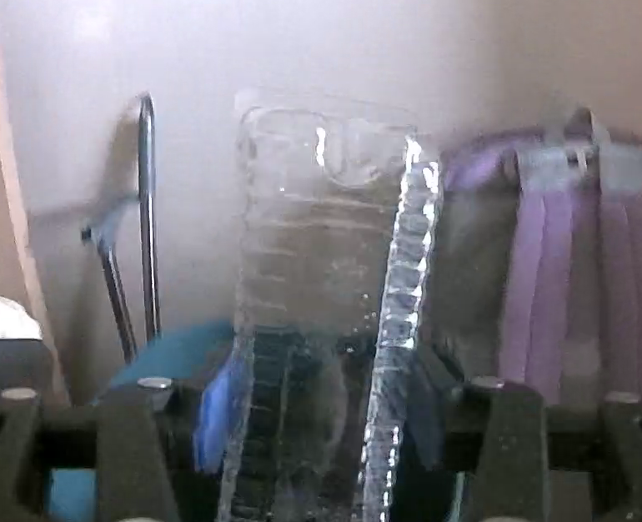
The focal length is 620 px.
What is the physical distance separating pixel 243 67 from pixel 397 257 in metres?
0.571

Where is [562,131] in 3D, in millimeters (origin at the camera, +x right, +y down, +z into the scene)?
(235, -124, 558)

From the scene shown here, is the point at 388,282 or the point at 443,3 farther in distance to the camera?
the point at 443,3

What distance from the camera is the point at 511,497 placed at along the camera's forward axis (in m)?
0.065

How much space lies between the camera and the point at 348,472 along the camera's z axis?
13.3 cm

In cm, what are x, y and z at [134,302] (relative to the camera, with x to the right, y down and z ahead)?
(-23.1, 5.3, 74.2)

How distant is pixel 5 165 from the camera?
2.120ft

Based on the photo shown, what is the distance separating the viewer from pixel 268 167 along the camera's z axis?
134mm

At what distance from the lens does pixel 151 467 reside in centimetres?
7.2

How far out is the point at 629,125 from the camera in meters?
0.591

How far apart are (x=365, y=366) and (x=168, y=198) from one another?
2.086 ft

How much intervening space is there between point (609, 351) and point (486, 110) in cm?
27.8

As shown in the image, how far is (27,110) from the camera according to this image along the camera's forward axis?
72.0cm

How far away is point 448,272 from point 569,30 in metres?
0.281

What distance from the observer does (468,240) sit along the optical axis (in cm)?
57.2

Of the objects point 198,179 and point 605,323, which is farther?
point 198,179

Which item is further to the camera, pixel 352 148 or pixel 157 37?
pixel 157 37

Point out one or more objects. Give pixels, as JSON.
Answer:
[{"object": "clear ribbed plastic wrapper", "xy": [329, 293]}]
